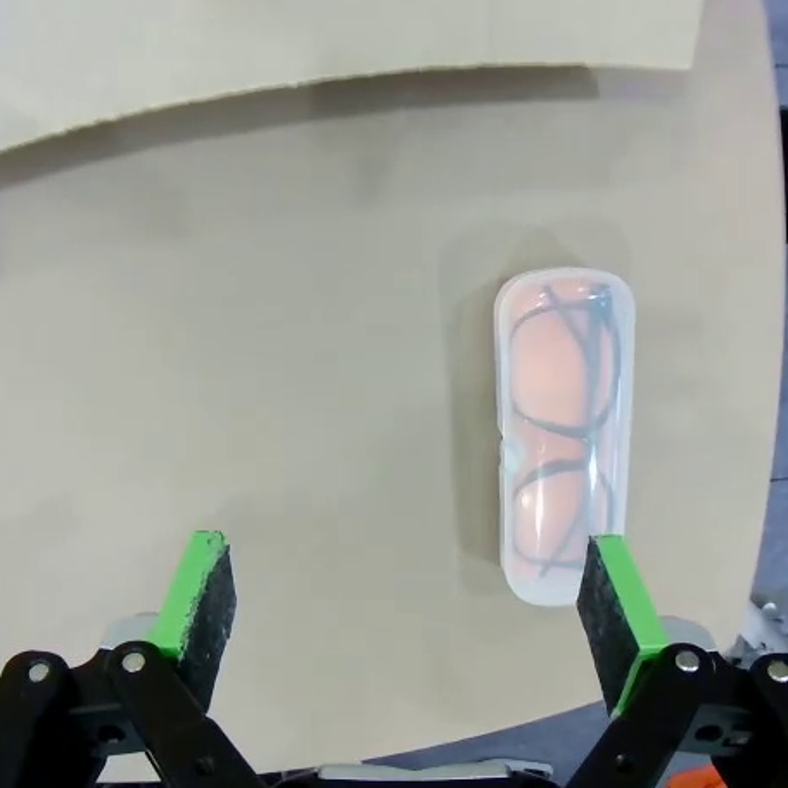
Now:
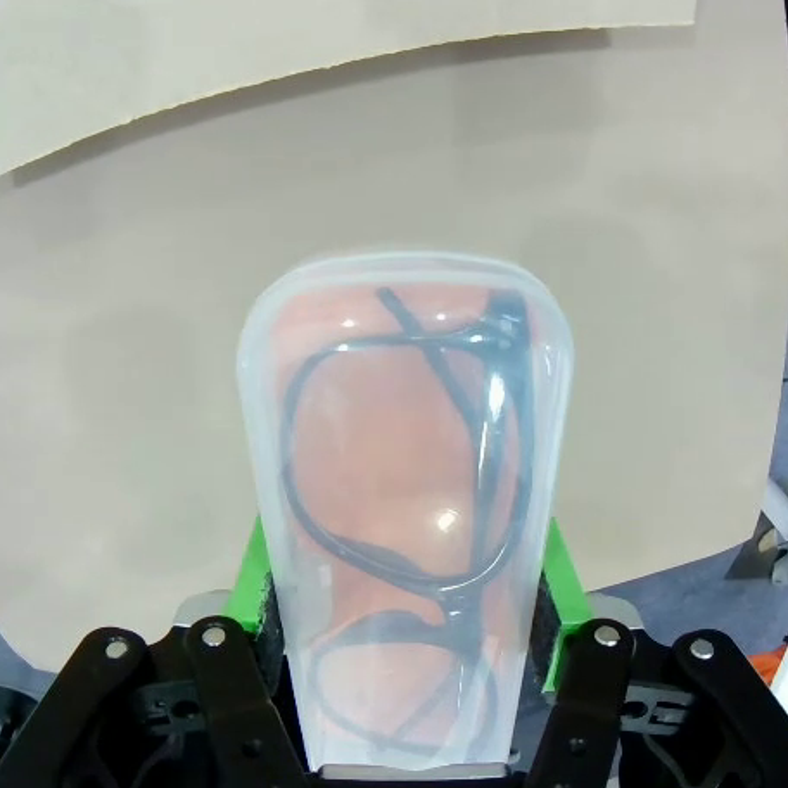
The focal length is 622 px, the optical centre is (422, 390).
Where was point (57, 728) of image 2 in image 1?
on the gripper
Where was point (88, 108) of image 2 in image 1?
[24, 108]
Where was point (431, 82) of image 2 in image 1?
[407, 121]
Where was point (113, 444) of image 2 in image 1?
[20, 524]
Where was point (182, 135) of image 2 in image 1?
[124, 162]
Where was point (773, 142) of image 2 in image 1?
[765, 207]
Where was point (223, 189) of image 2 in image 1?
[165, 228]
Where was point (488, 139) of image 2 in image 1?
[466, 189]
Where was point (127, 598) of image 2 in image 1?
hidden
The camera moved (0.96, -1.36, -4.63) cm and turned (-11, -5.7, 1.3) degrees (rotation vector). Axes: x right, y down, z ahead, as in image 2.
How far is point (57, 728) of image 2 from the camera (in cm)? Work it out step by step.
In image 1: it moves with the camera, so can't triangulate
Depth by eye ≈ 7.2 cm
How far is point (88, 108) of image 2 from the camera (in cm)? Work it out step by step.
In image 1: (24, 108)
Lens distortion: too large to triangulate
Depth by eye ≈ 20.8 cm
